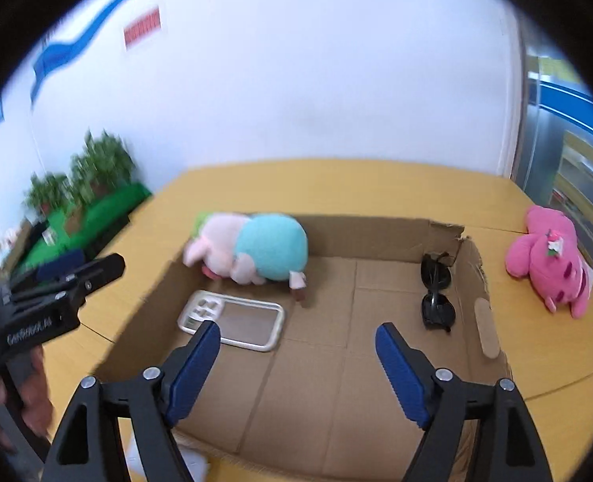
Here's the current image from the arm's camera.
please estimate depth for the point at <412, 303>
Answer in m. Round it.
0.32 meters
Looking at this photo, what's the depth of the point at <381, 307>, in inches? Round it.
13 inches
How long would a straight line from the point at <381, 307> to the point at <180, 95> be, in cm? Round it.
102 centimeters
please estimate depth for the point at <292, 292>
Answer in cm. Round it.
34 centimeters
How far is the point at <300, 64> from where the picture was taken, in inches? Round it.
26 inches
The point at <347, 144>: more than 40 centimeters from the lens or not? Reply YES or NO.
YES
